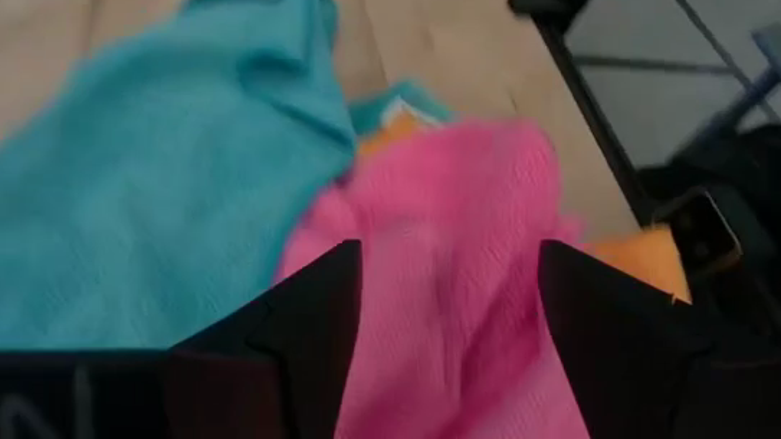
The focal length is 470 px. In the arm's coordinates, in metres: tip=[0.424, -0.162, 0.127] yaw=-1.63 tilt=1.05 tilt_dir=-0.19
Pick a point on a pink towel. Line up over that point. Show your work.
Pink towel: pixel (445, 203)
Going straight down, the gripper lands at: (402, 355)
Offset right in the image ≈ 0.016 m
Offset up in the image ≈ 0.065 m
Image right, in the arm's axes = (cos(yaw), sin(yaw)) = (cos(-1.63), sin(-1.63)) = (-0.059, -0.998)
Image up, in the arm's axes = (-sin(yaw), cos(yaw)) = (0.998, -0.059)
Move = offset right × image right + offset up × image up = 0.016 × (-0.059, -0.998) + 0.065 × (0.998, -0.059) = (0.064, -0.020) m
Target = tip + move = (0.424, -0.162) + (0.064, -0.020) = (0.488, -0.182) m
Length of the move = √(0.064² + (-0.020)²) = 0.067 m
Already lined up (within 0.02 m)? 0.067 ≥ 0.02, so no
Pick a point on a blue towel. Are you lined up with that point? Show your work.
Blue towel: pixel (128, 209)
Going straight down, the gripper lands at: (402, 355)
Offset right in the image ≈ -0.121 m
Offset up in the image ≈ 0.070 m
Image right, in the arm's axes = (cos(yaw), sin(yaw)) = (cos(-1.63), sin(-1.63)) = (-0.059, -0.998)
Image up, in the arm's axes = (-sin(yaw), cos(yaw)) = (0.998, -0.059)
Move = offset right × image right + offset up × image up = -0.121 × (-0.059, -0.998) + 0.070 × (0.998, -0.059) = (0.077, 0.117) m
Target = tip + move = (0.424, -0.162) + (0.077, 0.117) = (0.501, -0.045) m
Length of the move = √(0.077² + 0.117²) = 0.140 m
Lined up (within 0.02 m)? 0.140 ≥ 0.02, so no
